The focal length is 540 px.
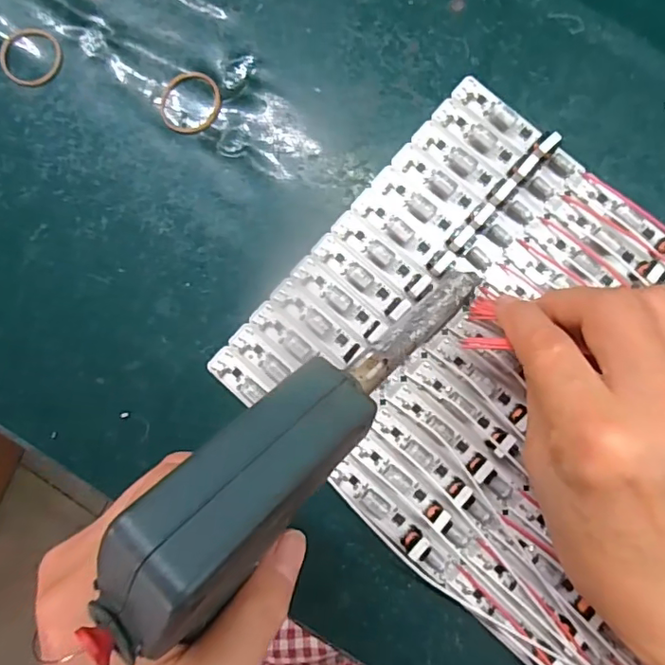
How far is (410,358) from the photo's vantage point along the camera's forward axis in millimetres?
263

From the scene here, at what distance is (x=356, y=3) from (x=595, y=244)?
6.63 inches

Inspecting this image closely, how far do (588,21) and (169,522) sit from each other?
29.0cm

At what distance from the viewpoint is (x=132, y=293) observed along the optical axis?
0.265 metres

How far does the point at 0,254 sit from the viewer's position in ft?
0.873

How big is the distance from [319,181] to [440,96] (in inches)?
2.91

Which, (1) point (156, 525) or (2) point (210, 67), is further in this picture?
(2) point (210, 67)

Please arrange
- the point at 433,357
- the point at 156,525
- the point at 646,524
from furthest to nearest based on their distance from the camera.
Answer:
the point at 433,357 > the point at 646,524 > the point at 156,525

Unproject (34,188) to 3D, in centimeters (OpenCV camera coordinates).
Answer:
(-15.2, -7.4, 26.8)

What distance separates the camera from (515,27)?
0.870 ft

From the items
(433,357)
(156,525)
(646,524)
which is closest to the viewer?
(156,525)

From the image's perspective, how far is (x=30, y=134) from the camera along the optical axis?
0.886 feet

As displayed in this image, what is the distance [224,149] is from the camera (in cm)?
26.9

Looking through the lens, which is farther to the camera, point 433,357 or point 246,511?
point 433,357

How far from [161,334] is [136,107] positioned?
0.390 feet

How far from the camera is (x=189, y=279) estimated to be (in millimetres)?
266

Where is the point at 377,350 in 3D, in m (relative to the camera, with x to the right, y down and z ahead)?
(0.016, 0.006, 0.189)

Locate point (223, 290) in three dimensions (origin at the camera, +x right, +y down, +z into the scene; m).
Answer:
(-0.055, -0.021, 0.267)

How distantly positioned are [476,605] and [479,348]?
4.60 inches

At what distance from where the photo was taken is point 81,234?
0.880 feet

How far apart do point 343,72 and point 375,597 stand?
0.255m

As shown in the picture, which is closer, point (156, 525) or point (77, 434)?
point (156, 525)

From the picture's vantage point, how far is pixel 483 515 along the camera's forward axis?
9.96 inches
